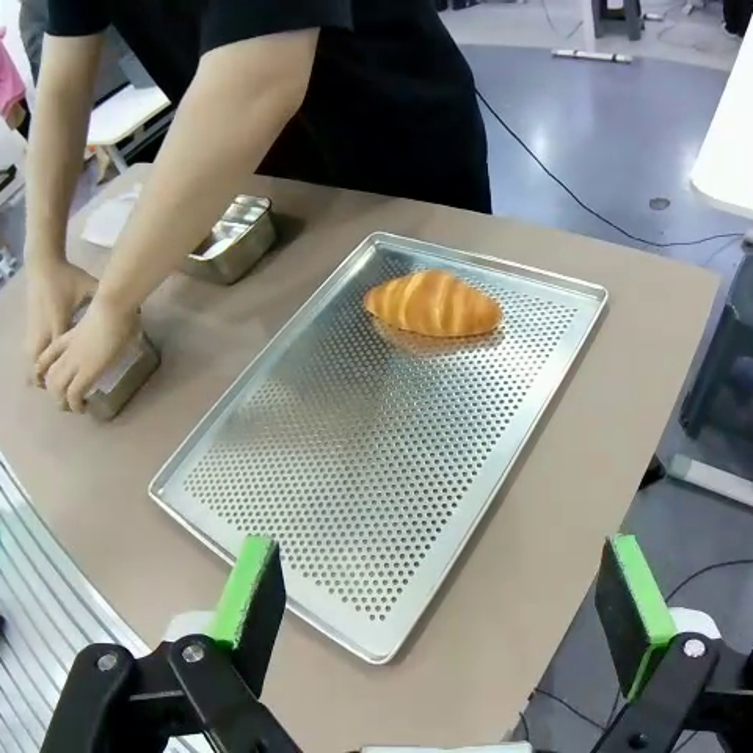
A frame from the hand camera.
Quick check: width of the golden croissant at (432, 301)?
0.064 m.

